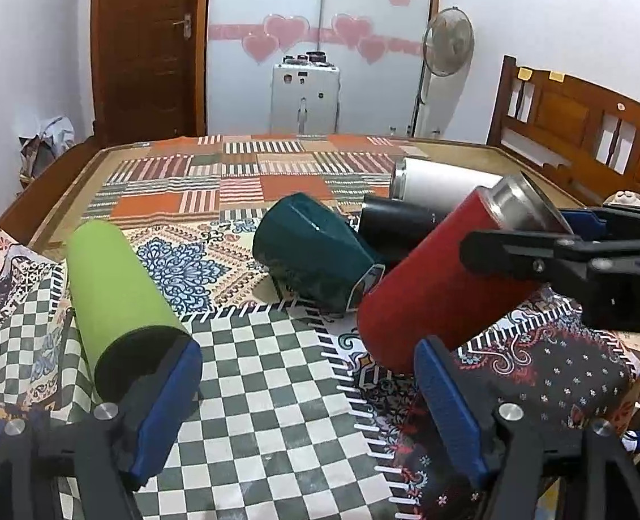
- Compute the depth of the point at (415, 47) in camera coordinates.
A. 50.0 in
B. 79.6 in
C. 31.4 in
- B. 79.6 in
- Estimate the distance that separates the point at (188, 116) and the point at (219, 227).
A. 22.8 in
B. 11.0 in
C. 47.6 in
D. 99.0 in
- D. 99.0 in
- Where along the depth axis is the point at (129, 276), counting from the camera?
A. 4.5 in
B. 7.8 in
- B. 7.8 in
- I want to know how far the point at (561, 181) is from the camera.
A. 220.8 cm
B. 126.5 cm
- B. 126.5 cm
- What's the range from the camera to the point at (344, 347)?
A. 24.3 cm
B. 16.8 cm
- A. 24.3 cm
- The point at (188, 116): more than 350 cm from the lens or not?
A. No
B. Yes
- A. No
